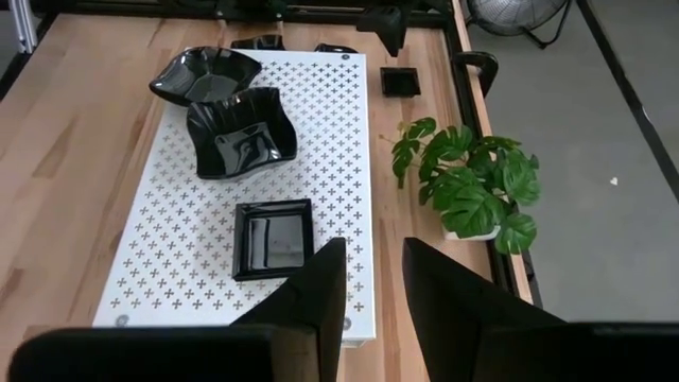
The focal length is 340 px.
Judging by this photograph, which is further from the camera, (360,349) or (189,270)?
(360,349)

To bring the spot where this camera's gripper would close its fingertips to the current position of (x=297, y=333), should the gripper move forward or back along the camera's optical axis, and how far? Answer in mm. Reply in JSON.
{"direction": "back", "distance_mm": 64}

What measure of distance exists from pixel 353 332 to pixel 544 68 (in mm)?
2097

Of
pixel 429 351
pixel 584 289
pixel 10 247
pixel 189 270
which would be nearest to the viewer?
pixel 429 351

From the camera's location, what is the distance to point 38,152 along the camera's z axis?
0.487 m

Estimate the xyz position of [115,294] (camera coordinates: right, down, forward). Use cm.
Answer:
(-18.3, 8.1, 26.9)

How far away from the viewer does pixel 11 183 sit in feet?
1.513

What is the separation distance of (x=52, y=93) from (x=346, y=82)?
49.0 centimetres

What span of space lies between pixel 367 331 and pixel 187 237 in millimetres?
171

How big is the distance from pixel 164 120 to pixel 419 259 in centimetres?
35.0

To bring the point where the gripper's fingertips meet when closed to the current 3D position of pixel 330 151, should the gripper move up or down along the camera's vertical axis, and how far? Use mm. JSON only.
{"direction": "up", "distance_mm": 59}

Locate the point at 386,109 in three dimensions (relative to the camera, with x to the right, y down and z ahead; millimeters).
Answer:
(65, -131, 550)

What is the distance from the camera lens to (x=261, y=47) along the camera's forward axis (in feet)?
1.964

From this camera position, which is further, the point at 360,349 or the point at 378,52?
the point at 378,52

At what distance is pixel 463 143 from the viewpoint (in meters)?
0.400

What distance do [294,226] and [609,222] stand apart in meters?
1.621

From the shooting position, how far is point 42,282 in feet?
1.318

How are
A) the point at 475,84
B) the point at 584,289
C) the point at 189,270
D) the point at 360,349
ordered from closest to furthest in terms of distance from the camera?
the point at 189,270, the point at 360,349, the point at 475,84, the point at 584,289

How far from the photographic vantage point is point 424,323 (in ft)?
0.275

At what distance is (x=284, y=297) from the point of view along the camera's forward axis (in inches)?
2.63

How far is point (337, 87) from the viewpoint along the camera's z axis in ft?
1.264

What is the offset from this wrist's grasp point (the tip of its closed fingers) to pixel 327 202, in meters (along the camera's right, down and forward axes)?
(-0.028, -0.009, 0.209)

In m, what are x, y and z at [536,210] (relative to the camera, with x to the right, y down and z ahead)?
(0.797, 0.080, 1.434)

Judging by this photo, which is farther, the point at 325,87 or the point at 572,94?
the point at 572,94

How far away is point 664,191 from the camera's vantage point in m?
1.515

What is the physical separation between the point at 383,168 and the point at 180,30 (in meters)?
0.462

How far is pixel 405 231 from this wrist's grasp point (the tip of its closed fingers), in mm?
353
